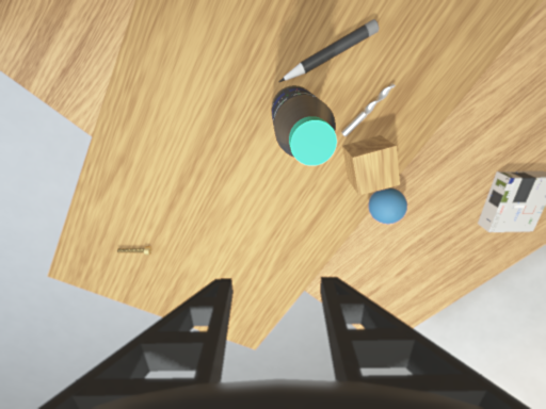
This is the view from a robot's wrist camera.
(1) How far does the bolt seen at x=135, y=250 sit from the ball seen at x=387, y=206?
A. 76.7 centimetres B. 19.8 centimetres C. 31.1 centimetres D. 48.8 centimetres
Solution: C
(2) How far does the bottle seen at x=308, y=131 sit from the marker seen at x=334, y=49?
A. 7.8 centimetres B. 13.7 centimetres
Solution: B
(3) How far does the surface at x=55, y=13 sit from the surface at x=494, y=14?
A. 40.5 centimetres B. 122.0 centimetres C. 70.3 centimetres
Solution: A
(4) How far does the block seen at x=371, y=164 sit from the box seen at x=514, y=201?
A. 19.6 centimetres B. 9.2 centimetres
Solution: A
(5) How far does the surface at x=116, y=197 sit from the surface at x=516, y=163?
A. 82.0 centimetres B. 140.9 centimetres C. 47.7 centimetres
Solution: C
